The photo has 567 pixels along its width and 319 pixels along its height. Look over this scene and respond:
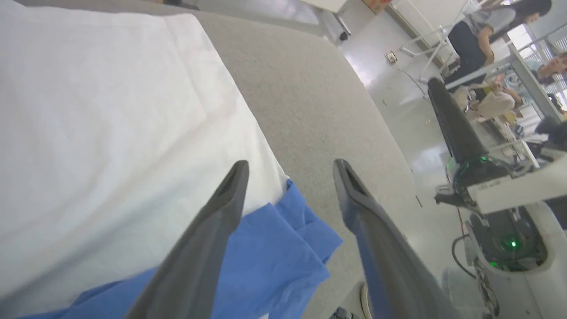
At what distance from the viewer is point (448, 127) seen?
0.212 meters

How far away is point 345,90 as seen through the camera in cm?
50.5

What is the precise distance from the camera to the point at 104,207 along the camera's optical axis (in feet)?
0.548

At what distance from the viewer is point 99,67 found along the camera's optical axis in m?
0.211

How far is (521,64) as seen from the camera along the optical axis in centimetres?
169.5

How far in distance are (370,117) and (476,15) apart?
2.261 metres

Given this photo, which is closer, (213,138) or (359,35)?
(213,138)

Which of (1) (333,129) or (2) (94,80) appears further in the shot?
(1) (333,129)

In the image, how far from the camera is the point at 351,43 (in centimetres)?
168.1

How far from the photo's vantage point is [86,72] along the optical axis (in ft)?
0.662

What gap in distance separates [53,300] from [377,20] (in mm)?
2951

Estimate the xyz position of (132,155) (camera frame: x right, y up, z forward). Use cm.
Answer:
(-13.5, -0.4, 19.4)

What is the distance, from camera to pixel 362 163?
40.1 cm

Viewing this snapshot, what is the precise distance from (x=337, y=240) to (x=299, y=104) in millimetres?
221

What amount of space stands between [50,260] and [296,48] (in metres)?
0.481

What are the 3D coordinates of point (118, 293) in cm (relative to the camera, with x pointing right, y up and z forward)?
(-11.5, -10.1, 14.7)

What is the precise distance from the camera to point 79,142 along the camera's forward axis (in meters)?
0.175

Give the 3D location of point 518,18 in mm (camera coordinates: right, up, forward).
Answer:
(1936, 1083, 1630)

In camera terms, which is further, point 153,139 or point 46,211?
point 153,139

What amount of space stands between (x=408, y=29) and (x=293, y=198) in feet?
10.763

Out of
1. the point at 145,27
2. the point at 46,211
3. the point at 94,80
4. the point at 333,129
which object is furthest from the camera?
the point at 333,129

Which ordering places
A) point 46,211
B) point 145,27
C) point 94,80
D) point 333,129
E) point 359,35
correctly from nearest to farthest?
point 46,211
point 94,80
point 145,27
point 333,129
point 359,35

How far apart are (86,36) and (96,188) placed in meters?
0.168
